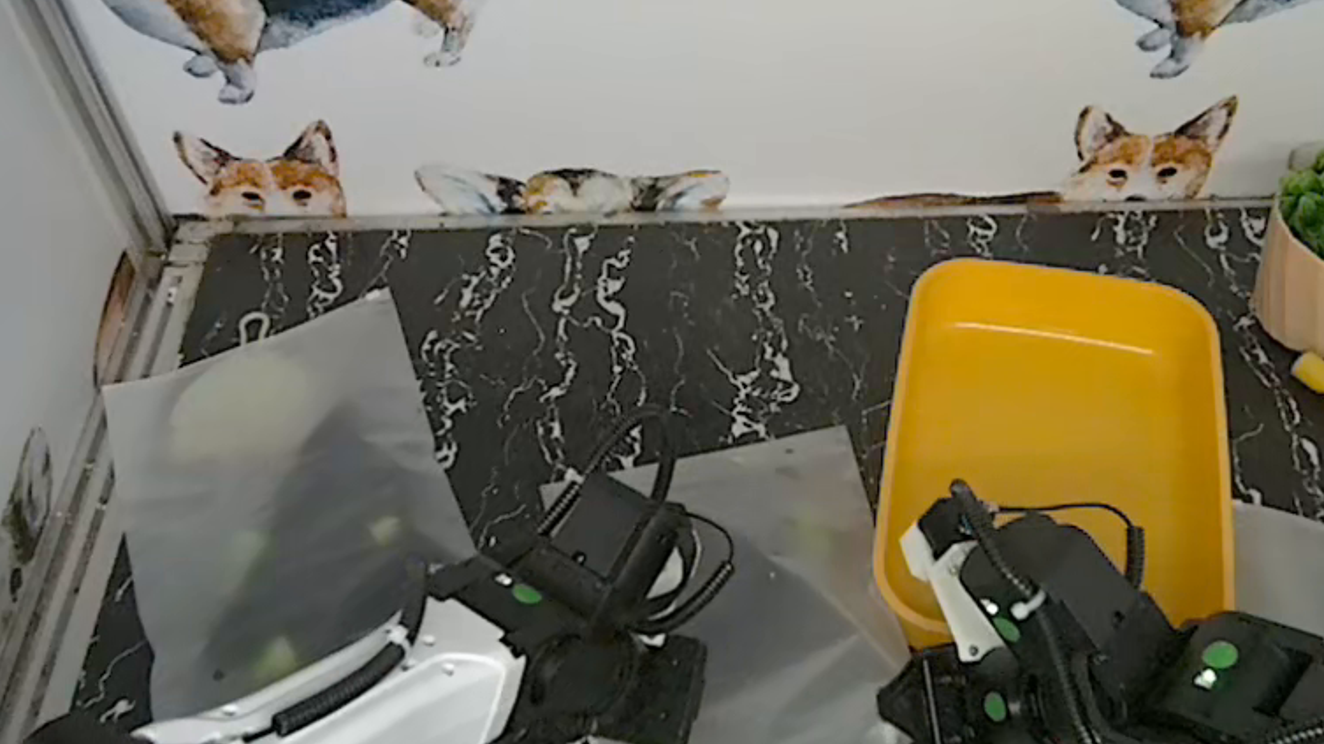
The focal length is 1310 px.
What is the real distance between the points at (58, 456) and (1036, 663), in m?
0.849
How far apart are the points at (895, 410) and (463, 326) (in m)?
0.398
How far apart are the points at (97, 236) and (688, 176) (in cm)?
55.1
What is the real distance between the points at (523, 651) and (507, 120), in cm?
70.5
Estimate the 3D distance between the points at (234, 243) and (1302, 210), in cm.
95.6
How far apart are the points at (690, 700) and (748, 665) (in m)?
0.145
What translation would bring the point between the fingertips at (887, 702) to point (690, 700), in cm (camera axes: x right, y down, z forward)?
-12.2, -1.2, -4.0
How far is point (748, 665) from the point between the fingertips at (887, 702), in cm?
13.1
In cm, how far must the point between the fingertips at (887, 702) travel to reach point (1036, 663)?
19.2
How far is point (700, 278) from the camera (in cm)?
120.2
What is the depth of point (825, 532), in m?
0.987
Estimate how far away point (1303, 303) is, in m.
1.069
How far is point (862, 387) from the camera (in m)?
1.115
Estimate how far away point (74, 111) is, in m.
1.124
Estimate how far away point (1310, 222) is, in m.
1.068
